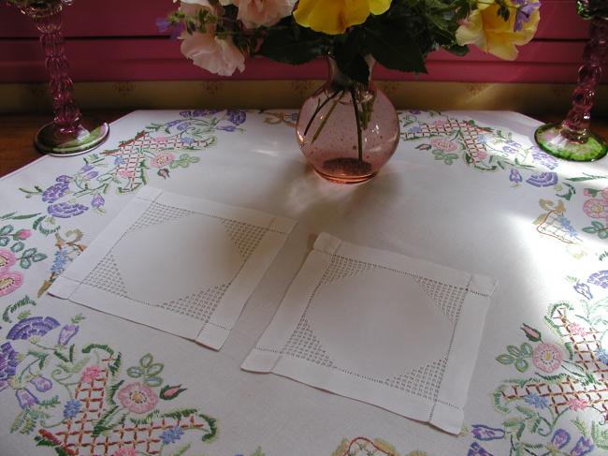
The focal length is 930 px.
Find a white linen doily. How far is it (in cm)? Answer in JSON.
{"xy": [380, 330], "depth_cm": 98.9}
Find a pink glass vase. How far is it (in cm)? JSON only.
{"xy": [347, 128], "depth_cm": 112.0}
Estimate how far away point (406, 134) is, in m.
1.29
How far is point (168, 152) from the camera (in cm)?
126.0
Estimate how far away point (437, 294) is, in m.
1.03
